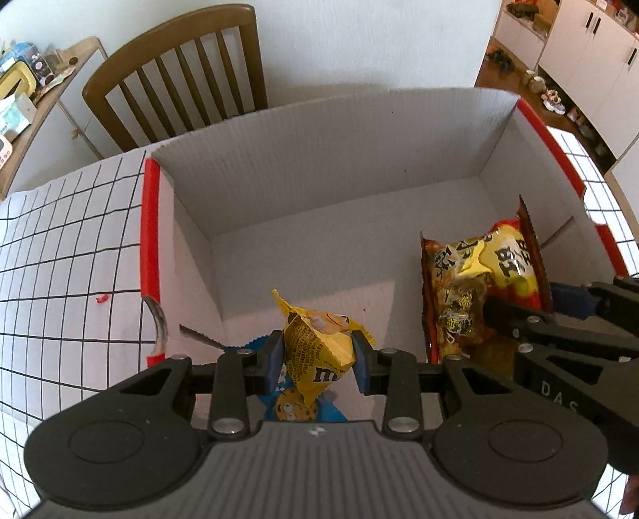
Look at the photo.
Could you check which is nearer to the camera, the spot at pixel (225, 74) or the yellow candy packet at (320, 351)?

the yellow candy packet at (320, 351)

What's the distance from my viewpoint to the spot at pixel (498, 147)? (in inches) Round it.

roughly 9 inches

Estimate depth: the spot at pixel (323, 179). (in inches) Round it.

roughly 9 inches

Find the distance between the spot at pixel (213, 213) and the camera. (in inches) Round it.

roughly 9 inches

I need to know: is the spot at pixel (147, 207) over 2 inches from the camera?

yes

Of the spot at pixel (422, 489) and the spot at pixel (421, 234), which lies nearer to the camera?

the spot at pixel (422, 489)

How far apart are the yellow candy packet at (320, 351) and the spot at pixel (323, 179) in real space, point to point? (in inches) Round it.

roughly 6 inches

